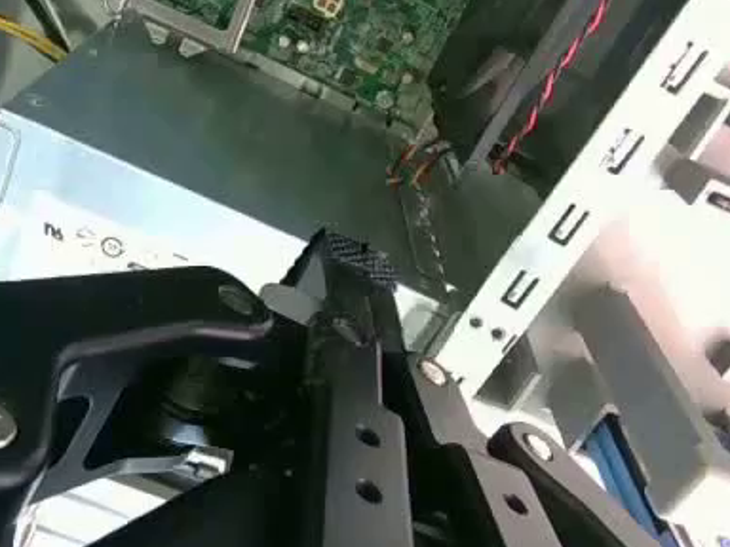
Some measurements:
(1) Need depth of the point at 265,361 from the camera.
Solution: about 4.5 inches
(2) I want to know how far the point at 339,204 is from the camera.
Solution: about 9.9 inches
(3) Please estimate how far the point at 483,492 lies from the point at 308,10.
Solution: about 10.4 inches
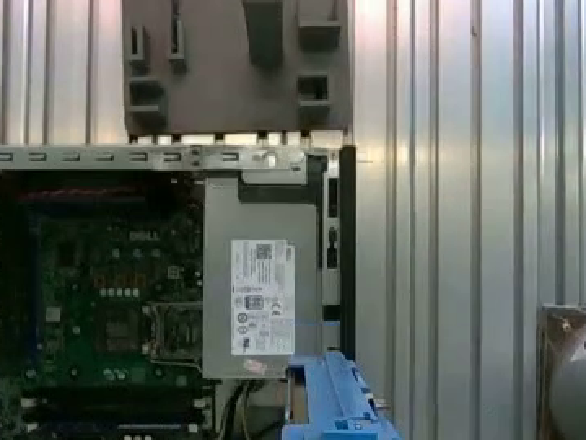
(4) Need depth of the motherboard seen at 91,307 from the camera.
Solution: about 22.5 inches
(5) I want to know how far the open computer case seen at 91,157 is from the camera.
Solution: about 16.9 inches
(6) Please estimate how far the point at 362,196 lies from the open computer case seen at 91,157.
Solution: about 10.4 inches
